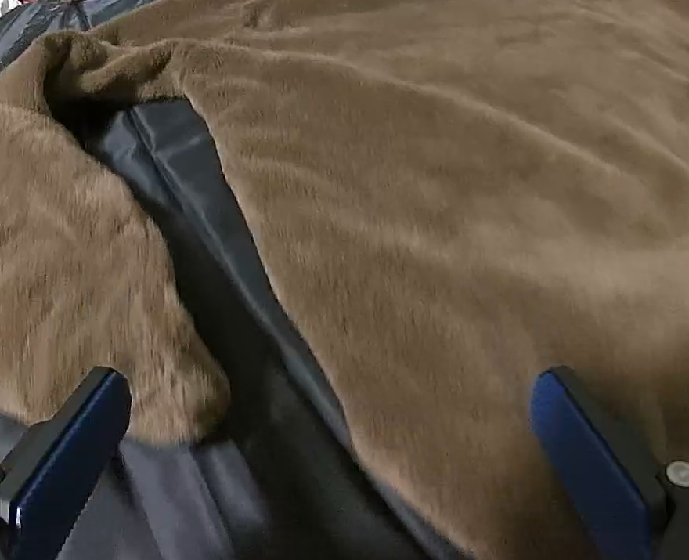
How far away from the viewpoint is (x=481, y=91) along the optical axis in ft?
0.759

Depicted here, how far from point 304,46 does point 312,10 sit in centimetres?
5.4

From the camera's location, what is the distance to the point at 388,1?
304 mm

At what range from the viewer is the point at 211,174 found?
0.221 m

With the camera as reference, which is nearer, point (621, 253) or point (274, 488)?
point (274, 488)

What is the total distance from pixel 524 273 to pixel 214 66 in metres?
0.202

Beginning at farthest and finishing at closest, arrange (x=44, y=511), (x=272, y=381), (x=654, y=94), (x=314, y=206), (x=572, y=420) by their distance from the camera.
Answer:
(x=654, y=94) → (x=314, y=206) → (x=272, y=381) → (x=572, y=420) → (x=44, y=511)

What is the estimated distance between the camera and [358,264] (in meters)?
0.169

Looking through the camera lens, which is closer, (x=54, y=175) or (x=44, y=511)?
(x=44, y=511)

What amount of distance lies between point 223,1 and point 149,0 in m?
0.143

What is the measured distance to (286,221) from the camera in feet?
0.589

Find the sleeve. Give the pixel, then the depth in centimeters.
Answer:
[65, 262], 15.8 centimeters

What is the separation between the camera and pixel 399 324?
6.07 inches

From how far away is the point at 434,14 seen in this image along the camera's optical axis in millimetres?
289

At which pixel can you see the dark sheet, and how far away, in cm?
(198, 544), 12.8 cm

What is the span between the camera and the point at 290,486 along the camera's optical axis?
0.139 metres

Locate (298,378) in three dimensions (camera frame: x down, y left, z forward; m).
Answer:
(0.033, 0.015, 0.160)

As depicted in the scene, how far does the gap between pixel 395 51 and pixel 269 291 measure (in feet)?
0.554

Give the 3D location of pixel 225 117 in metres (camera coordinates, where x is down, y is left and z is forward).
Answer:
(-0.081, 0.059, 0.227)
